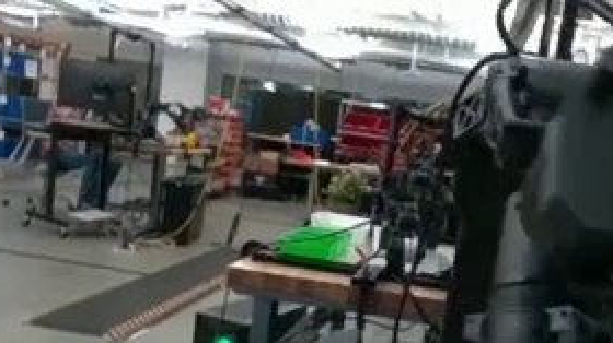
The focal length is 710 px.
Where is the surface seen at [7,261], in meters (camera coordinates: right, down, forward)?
(-1.881, 0.593, 4.897)

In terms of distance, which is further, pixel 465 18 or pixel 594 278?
pixel 465 18

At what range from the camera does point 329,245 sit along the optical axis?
2.104 m

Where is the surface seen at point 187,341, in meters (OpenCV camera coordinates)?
(-0.587, 0.867, 3.670)

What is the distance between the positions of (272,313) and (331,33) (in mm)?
3851

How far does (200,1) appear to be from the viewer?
5.743 m

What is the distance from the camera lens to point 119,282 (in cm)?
460.7

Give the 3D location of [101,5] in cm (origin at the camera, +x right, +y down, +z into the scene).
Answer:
(-151.7, -125.2, 591.2)

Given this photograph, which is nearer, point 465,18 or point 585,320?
point 585,320

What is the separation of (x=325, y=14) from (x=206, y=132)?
1.300 metres

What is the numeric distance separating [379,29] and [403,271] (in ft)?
12.777

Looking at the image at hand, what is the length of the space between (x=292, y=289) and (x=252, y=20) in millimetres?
4073

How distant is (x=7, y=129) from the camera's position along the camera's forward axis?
19.342 feet

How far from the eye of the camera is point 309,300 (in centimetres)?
181.4

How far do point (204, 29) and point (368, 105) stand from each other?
1.399 meters

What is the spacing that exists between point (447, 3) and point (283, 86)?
4.627 feet

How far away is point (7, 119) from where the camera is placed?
583.5cm

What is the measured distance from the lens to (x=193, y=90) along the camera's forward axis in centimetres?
587.4

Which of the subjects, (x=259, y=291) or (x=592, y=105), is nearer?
(x=592, y=105)

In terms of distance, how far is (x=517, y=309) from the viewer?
0.884 ft

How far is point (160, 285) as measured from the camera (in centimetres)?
462.7

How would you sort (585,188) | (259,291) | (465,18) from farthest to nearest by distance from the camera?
(465,18), (259,291), (585,188)

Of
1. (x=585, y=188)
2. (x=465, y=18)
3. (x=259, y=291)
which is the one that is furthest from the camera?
(x=465, y=18)
